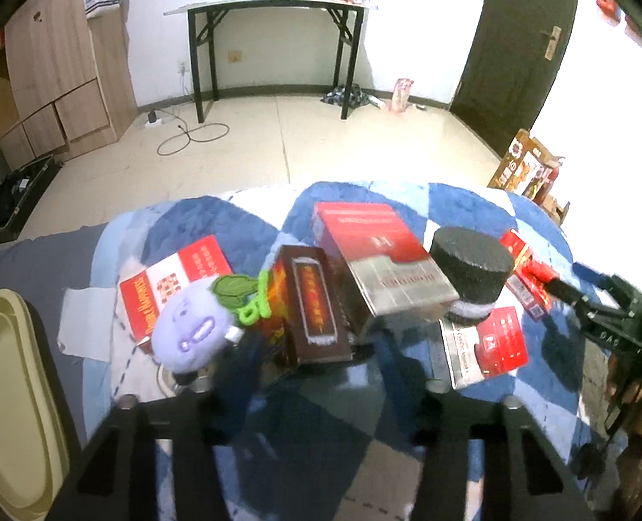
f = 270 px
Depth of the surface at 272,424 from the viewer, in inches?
5.7 inches or so.
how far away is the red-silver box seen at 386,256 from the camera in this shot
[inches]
Approximately 5.4 inches.
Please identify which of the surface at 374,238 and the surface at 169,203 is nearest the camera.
Should be the surface at 374,238.
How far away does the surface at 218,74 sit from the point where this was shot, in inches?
I'd estimate 53.2 inches.
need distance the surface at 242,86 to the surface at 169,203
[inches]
Around 69.0 inches.
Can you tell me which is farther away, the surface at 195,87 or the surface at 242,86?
Probably the surface at 242,86.
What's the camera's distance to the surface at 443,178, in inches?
48.6 inches or so.
